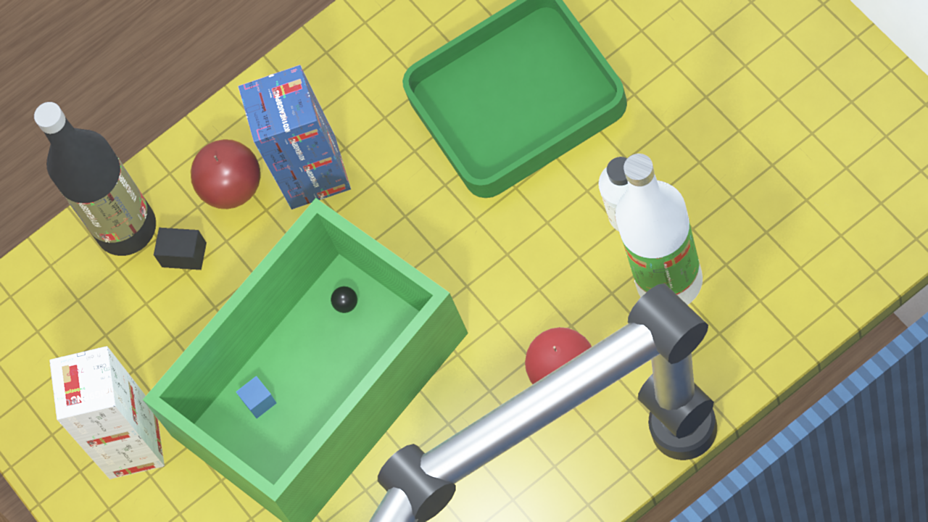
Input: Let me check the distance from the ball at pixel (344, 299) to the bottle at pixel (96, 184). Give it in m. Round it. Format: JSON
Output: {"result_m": 0.3}
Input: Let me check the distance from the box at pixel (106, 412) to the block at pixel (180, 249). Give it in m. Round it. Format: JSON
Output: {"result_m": 0.3}
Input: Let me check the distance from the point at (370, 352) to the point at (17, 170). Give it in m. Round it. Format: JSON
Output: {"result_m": 1.4}
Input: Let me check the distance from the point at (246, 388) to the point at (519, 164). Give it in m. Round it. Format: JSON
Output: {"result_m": 0.4}
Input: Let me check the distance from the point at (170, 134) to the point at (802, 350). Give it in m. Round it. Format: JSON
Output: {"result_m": 0.8}
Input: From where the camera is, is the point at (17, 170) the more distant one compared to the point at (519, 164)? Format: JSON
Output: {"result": true}
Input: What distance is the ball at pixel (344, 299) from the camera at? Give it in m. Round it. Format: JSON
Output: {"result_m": 3.2}
